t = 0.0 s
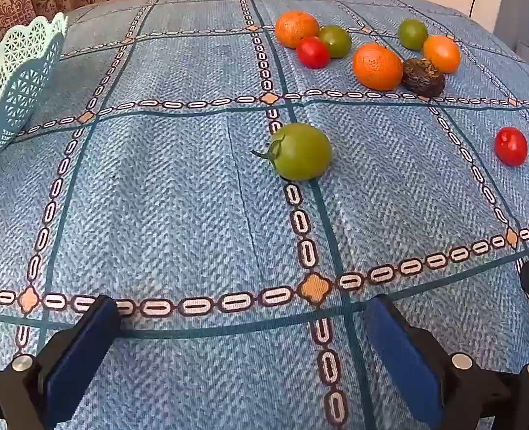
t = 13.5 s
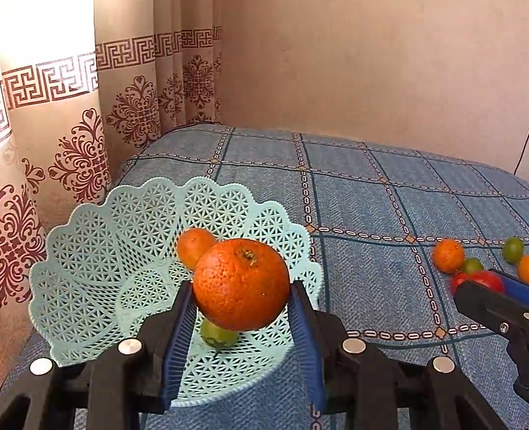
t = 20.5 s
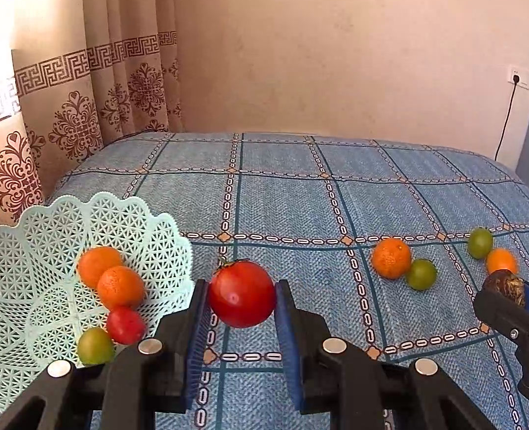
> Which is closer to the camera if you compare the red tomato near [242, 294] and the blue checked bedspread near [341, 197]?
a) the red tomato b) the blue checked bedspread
a
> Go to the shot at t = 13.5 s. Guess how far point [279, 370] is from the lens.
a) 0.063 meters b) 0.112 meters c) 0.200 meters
c
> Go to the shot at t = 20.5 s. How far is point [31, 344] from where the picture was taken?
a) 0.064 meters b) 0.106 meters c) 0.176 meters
c
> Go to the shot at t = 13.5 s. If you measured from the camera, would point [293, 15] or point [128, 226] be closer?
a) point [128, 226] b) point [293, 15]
a
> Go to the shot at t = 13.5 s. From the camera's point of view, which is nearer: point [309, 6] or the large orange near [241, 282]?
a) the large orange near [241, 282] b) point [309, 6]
a
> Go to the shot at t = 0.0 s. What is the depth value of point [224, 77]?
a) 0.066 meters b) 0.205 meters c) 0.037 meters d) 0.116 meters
b
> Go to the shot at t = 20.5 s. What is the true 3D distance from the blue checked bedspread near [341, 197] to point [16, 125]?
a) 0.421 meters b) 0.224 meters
a
